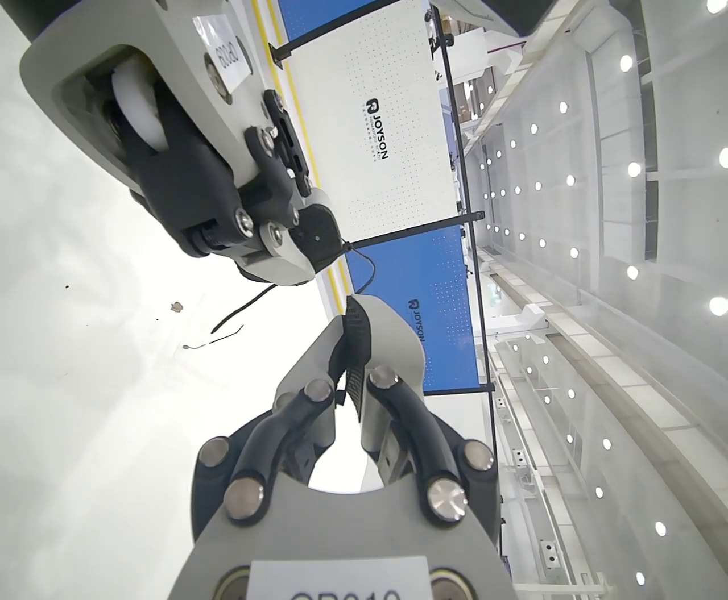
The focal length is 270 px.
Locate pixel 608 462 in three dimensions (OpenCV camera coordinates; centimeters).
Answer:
(375.4, 253.2, 387.1)

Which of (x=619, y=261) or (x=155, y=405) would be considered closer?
(x=155, y=405)

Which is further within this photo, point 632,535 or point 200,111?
point 632,535

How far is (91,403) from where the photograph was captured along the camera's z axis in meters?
0.207

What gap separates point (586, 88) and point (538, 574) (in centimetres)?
713.3

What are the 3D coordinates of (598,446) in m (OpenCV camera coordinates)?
(3.712, 2.367, 4.037)

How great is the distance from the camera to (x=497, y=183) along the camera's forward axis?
6112 mm

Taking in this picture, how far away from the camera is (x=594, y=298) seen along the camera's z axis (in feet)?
13.855

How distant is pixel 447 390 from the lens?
2285 millimetres

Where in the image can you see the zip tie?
(373,272)

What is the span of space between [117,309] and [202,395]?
0.414 feet

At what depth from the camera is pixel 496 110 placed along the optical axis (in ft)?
17.248

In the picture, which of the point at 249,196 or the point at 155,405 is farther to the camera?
the point at 155,405

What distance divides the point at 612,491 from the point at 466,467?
6.067m

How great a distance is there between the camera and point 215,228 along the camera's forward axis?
8.2 centimetres

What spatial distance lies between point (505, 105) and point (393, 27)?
5.211 meters

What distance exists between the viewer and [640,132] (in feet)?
10.439

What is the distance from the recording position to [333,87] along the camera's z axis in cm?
146.8
